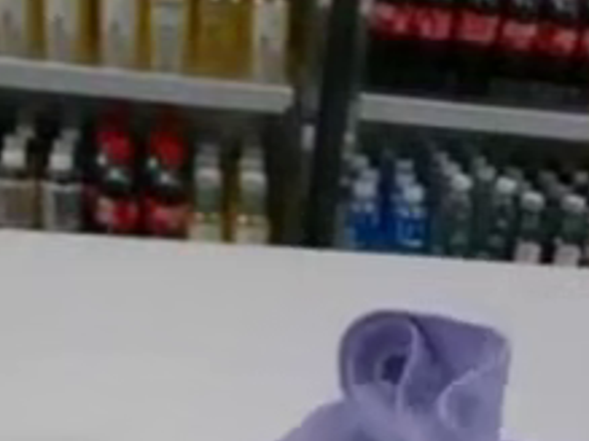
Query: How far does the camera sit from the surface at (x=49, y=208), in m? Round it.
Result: 1.42
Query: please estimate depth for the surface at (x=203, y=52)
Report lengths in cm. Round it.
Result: 140
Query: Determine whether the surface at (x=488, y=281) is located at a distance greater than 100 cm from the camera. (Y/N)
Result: N.
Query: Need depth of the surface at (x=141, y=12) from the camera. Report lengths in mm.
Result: 1365
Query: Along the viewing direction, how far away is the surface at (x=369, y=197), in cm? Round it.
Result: 148
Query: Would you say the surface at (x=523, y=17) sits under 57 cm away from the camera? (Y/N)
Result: N.
